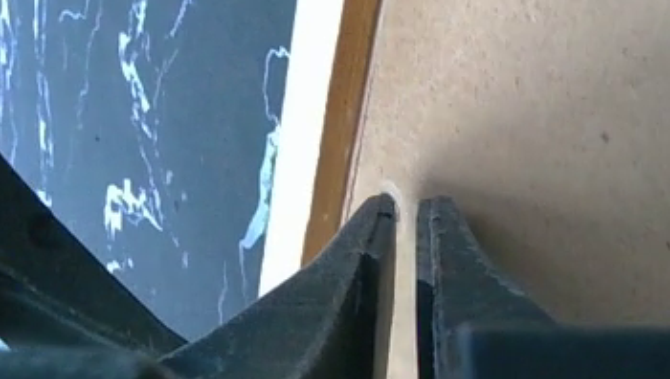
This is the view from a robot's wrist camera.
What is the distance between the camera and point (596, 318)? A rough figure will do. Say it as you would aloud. thirteen centimetres
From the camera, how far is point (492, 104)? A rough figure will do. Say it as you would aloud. thirteen centimetres
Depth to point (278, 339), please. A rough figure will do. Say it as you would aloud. eight centimetres
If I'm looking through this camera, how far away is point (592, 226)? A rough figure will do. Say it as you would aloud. twelve centimetres
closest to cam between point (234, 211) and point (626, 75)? point (626, 75)
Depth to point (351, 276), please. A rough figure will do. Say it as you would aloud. ten centimetres
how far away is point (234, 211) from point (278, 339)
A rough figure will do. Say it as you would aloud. seventeen centimetres
